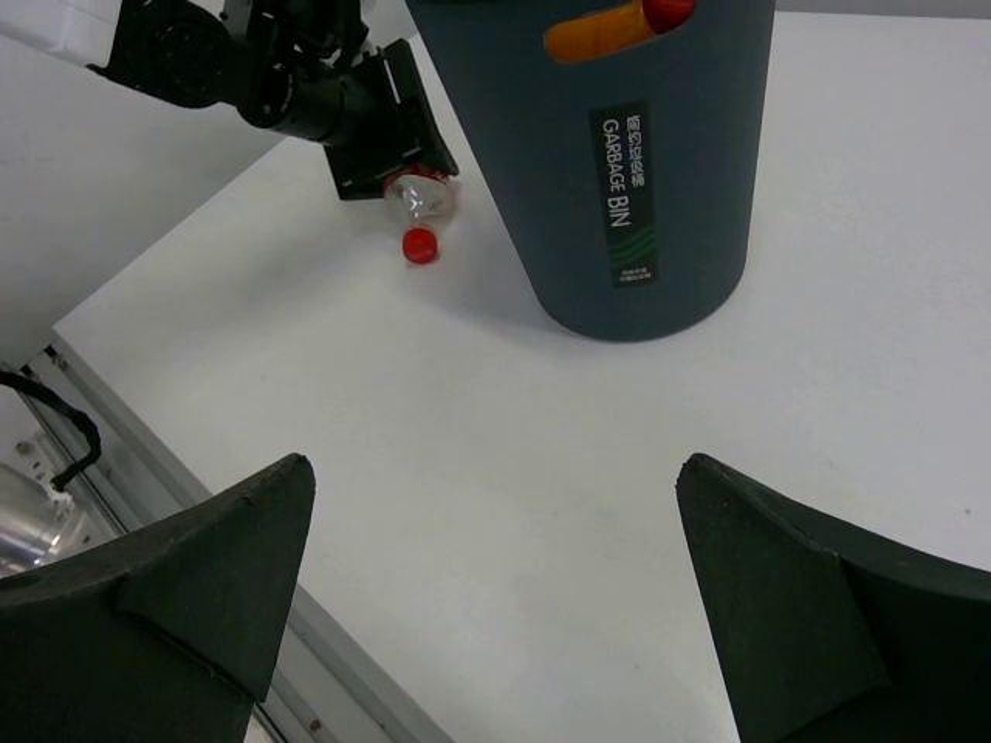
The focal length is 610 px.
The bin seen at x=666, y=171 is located 20.9 cm from the end effector's fingertips.
